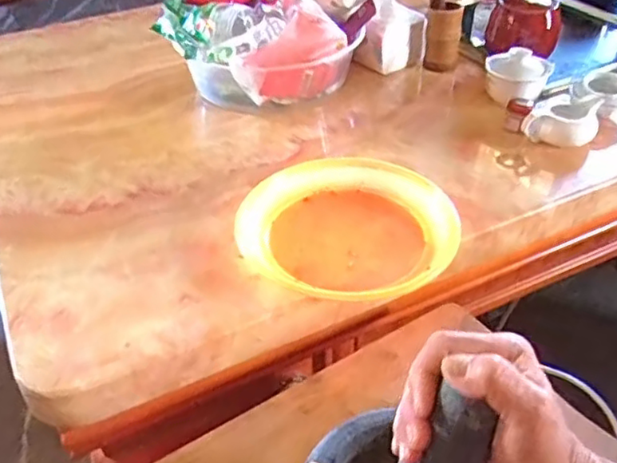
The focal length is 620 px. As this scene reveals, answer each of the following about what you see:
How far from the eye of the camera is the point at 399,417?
356 millimetres

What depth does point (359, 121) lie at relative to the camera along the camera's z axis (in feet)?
2.822

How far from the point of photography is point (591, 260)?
880 mm

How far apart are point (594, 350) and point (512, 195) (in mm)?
765

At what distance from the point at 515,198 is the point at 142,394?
1.518 feet

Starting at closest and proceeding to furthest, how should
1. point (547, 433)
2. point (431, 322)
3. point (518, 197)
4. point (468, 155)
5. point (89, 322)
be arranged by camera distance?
1. point (547, 433)
2. point (89, 322)
3. point (431, 322)
4. point (518, 197)
5. point (468, 155)

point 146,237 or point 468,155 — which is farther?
point 468,155

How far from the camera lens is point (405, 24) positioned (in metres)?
0.954

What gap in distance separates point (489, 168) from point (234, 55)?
35.6cm

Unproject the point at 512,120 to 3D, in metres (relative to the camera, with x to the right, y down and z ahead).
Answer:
(0.267, -0.145, 0.824)

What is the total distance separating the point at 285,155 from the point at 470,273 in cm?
27.0

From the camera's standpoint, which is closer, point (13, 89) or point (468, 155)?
point (468, 155)

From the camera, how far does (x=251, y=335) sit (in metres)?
0.584

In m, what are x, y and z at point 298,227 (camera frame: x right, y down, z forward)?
(-0.012, -0.004, 0.682)

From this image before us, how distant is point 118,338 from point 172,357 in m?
0.057

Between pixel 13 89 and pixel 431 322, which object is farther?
pixel 13 89

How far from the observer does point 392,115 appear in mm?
880

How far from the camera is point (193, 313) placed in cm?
58.4

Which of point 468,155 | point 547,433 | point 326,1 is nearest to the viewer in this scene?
point 547,433

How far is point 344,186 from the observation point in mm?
719

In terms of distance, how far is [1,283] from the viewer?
625 millimetres

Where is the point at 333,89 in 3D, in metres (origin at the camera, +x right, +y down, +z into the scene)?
(0.036, -0.205, 0.898)

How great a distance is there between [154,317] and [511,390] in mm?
363
